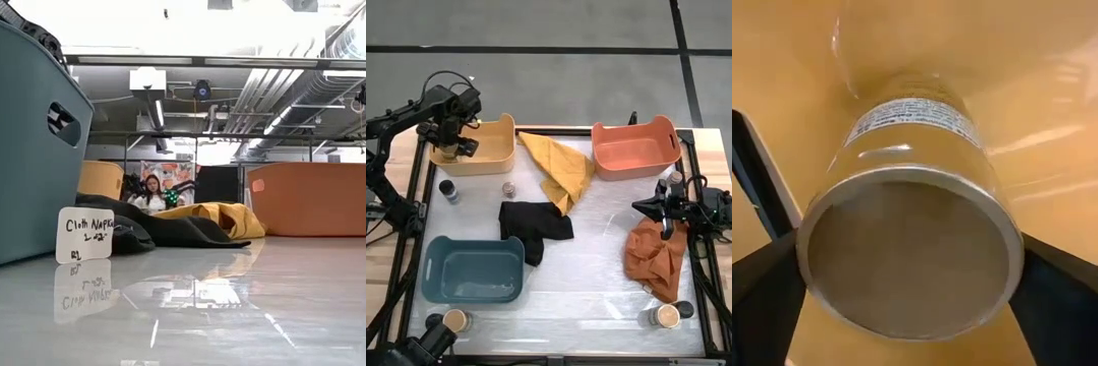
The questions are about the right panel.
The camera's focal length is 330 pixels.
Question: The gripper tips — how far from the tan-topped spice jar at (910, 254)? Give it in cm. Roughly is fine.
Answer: 2

